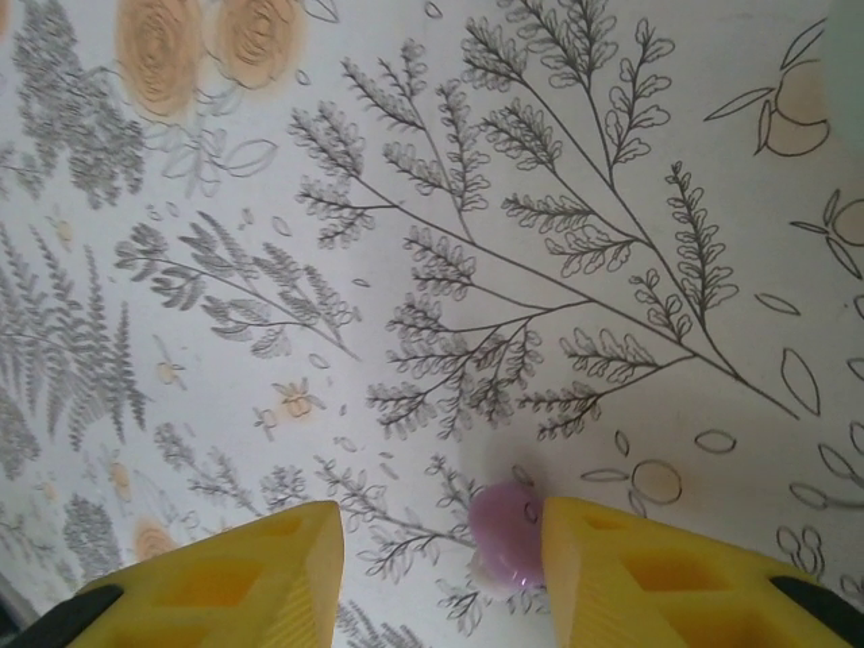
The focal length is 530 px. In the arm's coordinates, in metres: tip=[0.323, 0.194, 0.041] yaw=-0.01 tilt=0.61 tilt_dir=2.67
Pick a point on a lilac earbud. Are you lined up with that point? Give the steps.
Lilac earbud: pixel (505, 516)
Spot straight below the gripper: (508, 464)
Offset right in the picture ≈ 0.002 m
Offset up in the picture ≈ -0.008 m
Picture right, in the arm's axes = (cos(yaw), sin(yaw)) = (cos(-0.01), sin(-0.01)) = (1.000, -0.010)
Picture up, in the arm's axes = (-sin(yaw), cos(yaw)) = (0.010, 1.000)
Move = offset right × picture right + offset up × picture up = 0.002 × (1.000, -0.010) + (-0.008) × (0.010, 1.000) = (0.002, -0.008) m
Target = tip + move = (0.323, 0.194) + (0.002, -0.008) = (0.325, 0.186) m
Distance to move = √(0.002² + (-0.008)²) = 0.008 m
Lined up (within 0.02 m)? 0.008 < 0.02, so yes
